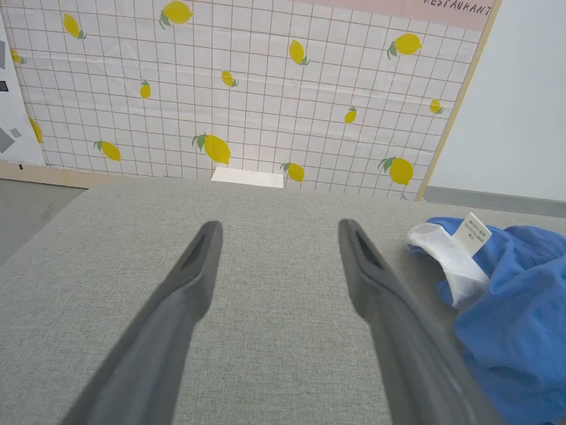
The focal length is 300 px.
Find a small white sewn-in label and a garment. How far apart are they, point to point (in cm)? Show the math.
Small white sewn-in label: at (473, 234), depth ~ 23.0 cm
Garment: at (549, 317), depth ~ 17.8 cm
Difference in the image plane ~ 5.0 cm
Depth difference = 23.0 - 17.8 = 5.2 cm
Straight-line distance = sqrt(difference in the image plane**2 + depth difference**2) = sqrt(5.0**2 + 5.2**2) = 7.2 cm
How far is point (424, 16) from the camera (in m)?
0.712
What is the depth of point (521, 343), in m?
0.178
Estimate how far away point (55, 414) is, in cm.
17.4
